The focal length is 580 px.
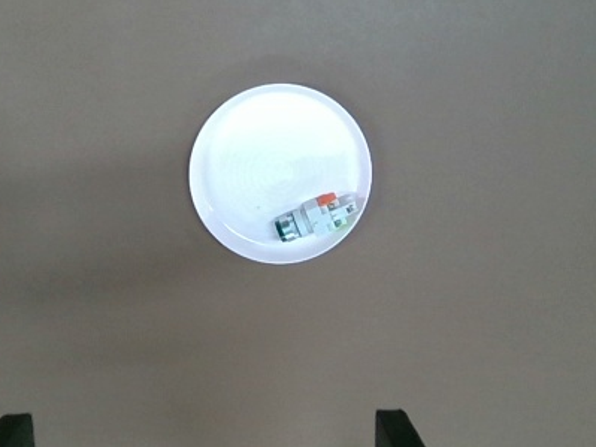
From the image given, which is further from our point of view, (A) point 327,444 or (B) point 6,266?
(A) point 327,444

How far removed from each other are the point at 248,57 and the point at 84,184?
0.711ft

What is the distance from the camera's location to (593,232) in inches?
25.26

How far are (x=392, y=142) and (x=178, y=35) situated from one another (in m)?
0.242

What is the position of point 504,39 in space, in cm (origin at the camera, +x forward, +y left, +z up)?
(58.4, -20.2, 18.1)

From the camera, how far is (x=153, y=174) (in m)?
0.595

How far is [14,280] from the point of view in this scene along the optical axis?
61.4 cm

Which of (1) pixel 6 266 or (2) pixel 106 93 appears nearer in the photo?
(2) pixel 106 93

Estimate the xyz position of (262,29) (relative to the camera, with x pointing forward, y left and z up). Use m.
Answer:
(0.565, 0.036, 0.192)

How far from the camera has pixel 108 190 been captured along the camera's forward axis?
0.595 meters

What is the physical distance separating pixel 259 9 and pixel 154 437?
494 mm

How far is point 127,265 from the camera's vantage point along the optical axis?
2.026 ft

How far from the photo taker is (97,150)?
58.4 centimetres

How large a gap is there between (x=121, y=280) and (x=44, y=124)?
0.185 metres

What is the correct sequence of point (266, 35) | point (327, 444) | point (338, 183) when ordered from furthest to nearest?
1. point (327, 444)
2. point (338, 183)
3. point (266, 35)

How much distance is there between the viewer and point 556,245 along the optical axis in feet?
2.108

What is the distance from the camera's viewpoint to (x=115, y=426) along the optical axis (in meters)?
0.668

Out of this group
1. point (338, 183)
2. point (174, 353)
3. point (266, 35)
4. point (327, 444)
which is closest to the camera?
point (266, 35)

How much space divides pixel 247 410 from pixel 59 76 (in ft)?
1.386

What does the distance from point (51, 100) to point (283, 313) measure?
333 mm

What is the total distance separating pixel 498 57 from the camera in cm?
58.8

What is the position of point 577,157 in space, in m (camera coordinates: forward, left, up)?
(0.619, -0.286, 0.068)
